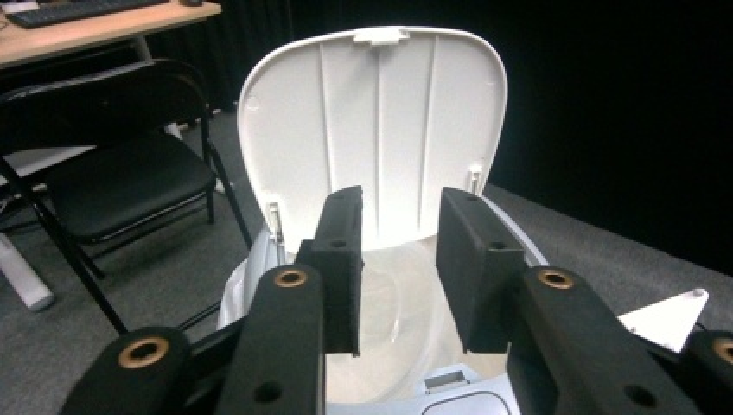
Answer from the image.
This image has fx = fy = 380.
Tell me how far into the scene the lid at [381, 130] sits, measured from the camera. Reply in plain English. Seen from the camera, the lid at [381, 130] lies at a depth of 23.7 centimetres.
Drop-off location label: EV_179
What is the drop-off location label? EV_179
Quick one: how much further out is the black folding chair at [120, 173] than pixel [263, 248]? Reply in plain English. The difference in camera distance, the black folding chair at [120, 173] minus pixel [263, 248], is 79.4 centimetres.
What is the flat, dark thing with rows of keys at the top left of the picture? A keyboard
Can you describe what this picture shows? A black two-fingered gripper is held over an open bin with its pale lid raised, with a chair and a desk to the left on a grey carpet.
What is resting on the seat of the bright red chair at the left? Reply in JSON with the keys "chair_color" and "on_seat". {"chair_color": "black, not red", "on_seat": "nothing"}
